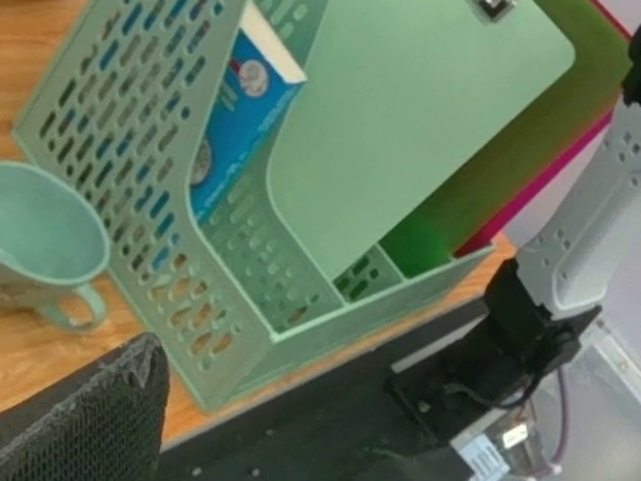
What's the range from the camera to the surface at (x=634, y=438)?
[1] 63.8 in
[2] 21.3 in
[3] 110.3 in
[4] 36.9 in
[4]
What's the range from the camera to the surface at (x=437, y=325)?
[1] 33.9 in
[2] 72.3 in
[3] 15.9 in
[1]
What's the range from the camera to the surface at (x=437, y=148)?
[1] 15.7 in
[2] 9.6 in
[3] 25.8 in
[3]
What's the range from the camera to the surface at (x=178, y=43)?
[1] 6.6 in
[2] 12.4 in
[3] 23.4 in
[3]
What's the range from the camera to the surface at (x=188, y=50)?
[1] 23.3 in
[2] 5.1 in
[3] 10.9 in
[1]
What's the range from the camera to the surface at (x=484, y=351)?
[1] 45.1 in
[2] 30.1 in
[2]
